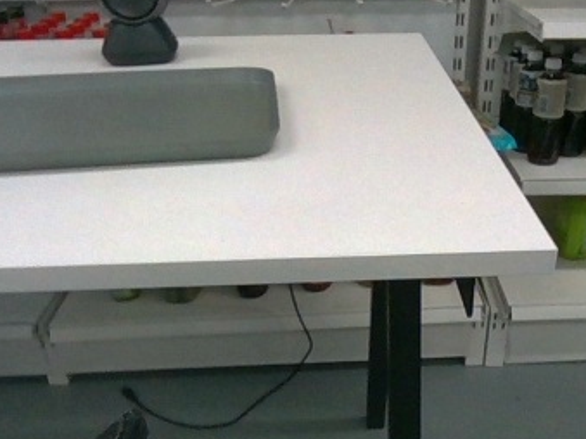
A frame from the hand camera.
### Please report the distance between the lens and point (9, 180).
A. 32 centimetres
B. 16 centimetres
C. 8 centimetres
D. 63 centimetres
D

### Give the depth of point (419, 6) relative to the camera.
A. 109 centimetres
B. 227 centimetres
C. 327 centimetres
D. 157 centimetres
D

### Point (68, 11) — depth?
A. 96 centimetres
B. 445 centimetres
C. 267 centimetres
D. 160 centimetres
D

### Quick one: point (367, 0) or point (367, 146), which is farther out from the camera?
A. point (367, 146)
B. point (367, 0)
B

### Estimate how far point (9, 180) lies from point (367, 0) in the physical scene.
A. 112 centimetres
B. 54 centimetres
A

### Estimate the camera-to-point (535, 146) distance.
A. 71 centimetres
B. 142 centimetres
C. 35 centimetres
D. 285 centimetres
B

